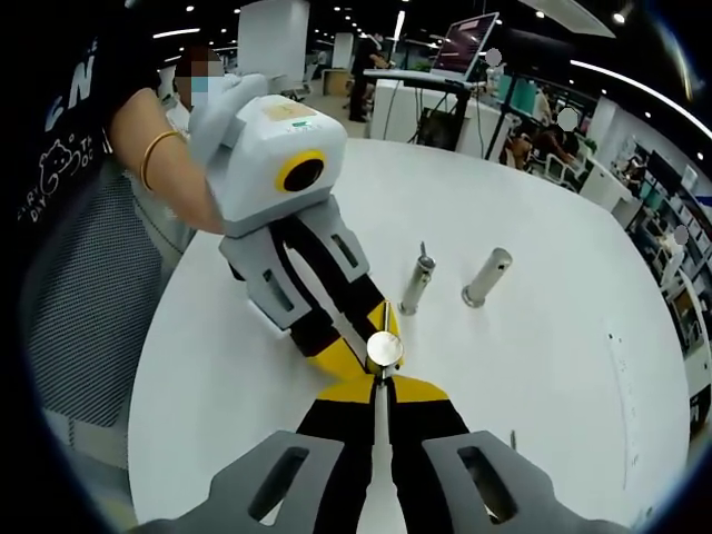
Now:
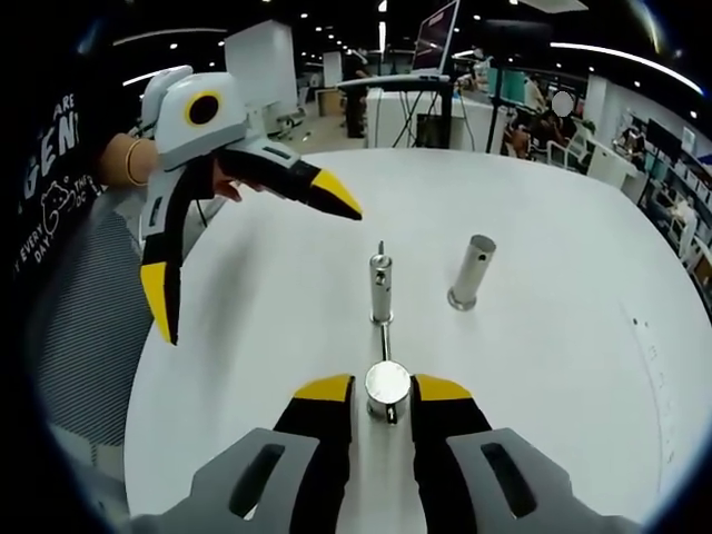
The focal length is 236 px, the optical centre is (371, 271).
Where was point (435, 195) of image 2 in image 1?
[449, 198]
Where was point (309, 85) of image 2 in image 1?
[317, 62]
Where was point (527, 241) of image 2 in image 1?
[527, 254]
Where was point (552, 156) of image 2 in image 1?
[550, 168]
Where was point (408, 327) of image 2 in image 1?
[430, 318]
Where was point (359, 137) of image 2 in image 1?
[361, 121]
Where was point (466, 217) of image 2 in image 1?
[479, 225]
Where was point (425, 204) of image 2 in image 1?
[441, 206]
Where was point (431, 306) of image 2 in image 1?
[448, 301]
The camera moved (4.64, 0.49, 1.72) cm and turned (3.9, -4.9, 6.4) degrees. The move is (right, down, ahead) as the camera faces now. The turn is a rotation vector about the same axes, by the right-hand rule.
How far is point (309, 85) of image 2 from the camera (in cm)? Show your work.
Match in image 1: (317, 62)
Lens distortion: too large to triangulate
Depth by eye ≈ 348.2 cm
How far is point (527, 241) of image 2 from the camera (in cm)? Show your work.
Match in image 1: (527, 254)
Lens distortion: too large to triangulate
Depth by eye ≈ 24.6 cm
